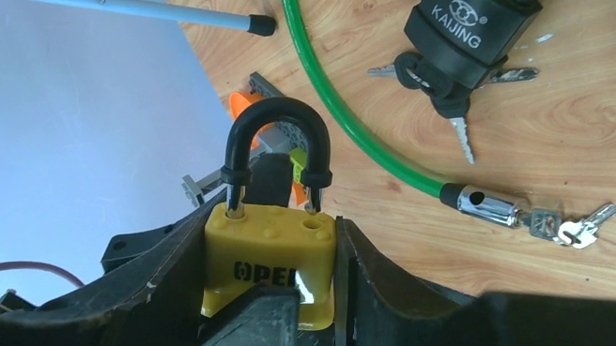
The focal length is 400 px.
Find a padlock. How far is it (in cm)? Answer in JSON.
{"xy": [269, 243], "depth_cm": 12.4}
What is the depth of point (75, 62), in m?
0.627
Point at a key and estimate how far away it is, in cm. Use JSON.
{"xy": [576, 232], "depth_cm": 23.4}
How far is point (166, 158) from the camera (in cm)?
68.6
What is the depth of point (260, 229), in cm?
12.9
